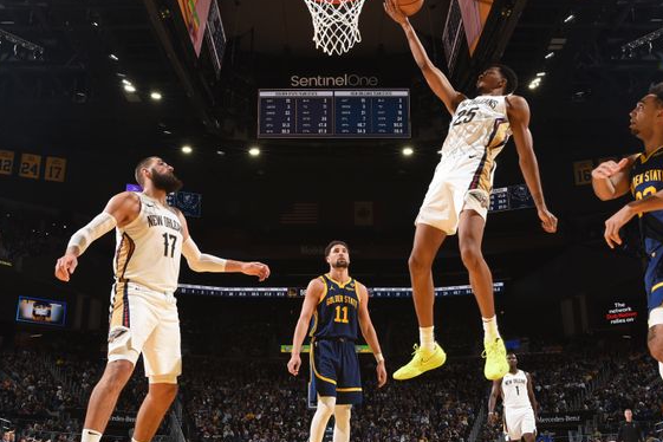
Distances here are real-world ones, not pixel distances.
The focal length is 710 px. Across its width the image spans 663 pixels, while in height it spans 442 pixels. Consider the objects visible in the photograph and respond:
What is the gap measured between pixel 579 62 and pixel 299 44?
7648 mm

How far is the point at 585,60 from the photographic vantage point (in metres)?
17.0

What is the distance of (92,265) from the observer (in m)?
27.0

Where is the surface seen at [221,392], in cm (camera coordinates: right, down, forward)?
(-414, 647, 2705)

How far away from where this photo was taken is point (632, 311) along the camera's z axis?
2570 cm

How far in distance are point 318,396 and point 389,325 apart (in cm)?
2353

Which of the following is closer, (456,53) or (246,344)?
(456,53)

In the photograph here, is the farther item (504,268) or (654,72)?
(504,268)

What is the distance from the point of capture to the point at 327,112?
15967 millimetres

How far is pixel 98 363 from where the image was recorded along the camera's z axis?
86.4 feet

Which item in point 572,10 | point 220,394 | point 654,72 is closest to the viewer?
point 572,10

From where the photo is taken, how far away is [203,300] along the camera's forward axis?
100 ft

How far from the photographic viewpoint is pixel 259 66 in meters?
20.8

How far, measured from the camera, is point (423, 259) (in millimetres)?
4529

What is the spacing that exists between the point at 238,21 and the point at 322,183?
9554 millimetres

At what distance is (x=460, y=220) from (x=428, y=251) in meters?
0.44

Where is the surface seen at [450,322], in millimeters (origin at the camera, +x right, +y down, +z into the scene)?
(5029, 4245, 30074)

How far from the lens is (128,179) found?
84.1 ft

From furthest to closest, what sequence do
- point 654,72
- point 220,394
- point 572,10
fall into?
point 220,394, point 654,72, point 572,10

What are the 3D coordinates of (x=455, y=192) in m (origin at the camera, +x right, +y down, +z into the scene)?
(0.80, -0.19, 4.58)

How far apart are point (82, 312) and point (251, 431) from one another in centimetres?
842

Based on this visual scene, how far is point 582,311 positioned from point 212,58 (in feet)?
59.0

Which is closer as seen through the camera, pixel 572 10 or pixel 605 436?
pixel 572 10
